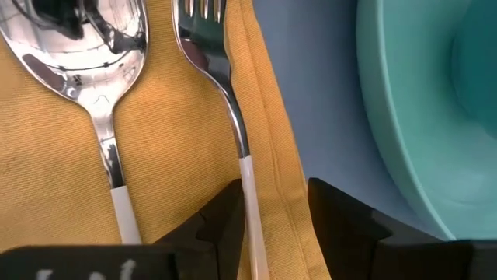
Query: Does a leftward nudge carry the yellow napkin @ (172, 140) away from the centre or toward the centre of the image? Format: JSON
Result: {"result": "away from the centre"}
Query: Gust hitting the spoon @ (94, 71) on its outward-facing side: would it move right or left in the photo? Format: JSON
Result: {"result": "right"}
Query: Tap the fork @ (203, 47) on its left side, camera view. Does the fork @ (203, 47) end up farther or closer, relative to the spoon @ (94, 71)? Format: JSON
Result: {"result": "farther"}
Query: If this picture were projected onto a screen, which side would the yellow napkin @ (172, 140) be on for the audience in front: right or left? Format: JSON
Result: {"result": "left"}
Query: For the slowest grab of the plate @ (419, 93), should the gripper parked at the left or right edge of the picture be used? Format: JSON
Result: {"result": "left"}
